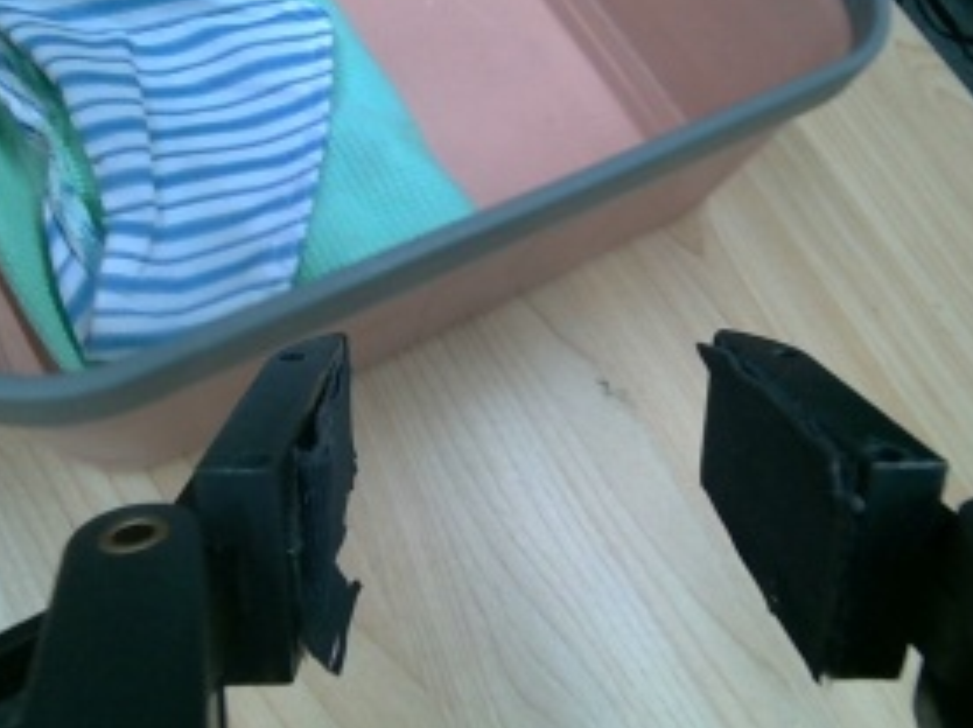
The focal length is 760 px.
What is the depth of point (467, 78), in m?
0.284
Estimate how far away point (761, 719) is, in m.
0.219
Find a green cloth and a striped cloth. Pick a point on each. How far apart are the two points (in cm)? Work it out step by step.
Green cloth: at (390, 194), depth: about 22.7 cm
Striped cloth: at (148, 54), depth: about 22.6 cm
Offset in the image plane: about 8.4 cm
Depth offset = 22.7 - 22.6 = 0.1 cm
Total distance = sqrt(offset in the image plane^2 + depth offset^2) = sqrt(8.4^2 + 0.1^2) = 8.4 cm
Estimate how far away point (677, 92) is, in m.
0.294
